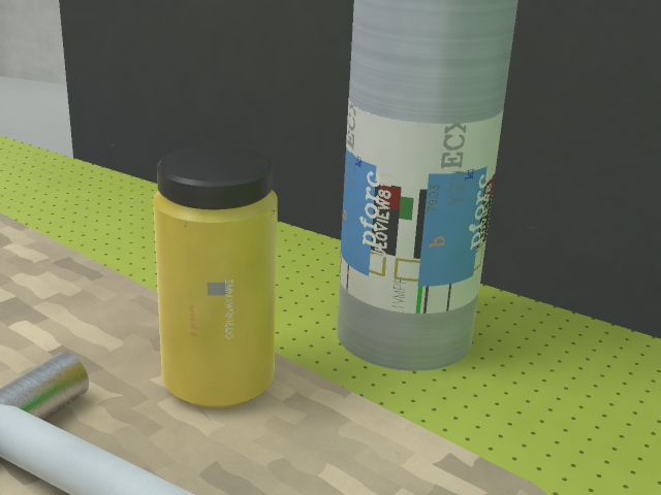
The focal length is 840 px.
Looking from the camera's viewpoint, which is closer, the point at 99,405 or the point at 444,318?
the point at 99,405

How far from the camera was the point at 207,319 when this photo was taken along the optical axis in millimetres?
436

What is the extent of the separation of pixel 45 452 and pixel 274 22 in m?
0.513

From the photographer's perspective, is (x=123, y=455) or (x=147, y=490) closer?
(x=147, y=490)

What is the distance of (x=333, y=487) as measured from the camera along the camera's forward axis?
414mm

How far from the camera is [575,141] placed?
67.3 cm

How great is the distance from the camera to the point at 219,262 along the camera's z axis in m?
0.422

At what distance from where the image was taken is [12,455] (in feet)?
1.314

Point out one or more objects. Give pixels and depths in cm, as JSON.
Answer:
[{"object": "jar", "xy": [216, 273], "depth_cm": 42.5}]

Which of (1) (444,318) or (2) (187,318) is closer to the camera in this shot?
(2) (187,318)

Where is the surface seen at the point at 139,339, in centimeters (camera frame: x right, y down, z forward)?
(-12.0, 5.8, 52.8)

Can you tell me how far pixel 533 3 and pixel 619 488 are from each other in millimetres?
384

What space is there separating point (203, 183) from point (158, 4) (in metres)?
0.520

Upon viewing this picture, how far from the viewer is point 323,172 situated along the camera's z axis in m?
0.820

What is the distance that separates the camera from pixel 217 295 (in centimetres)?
43.0

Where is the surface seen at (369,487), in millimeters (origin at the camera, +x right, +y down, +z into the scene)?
(19, 118, 415)

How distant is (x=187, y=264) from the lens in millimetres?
424

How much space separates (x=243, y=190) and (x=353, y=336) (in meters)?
0.147
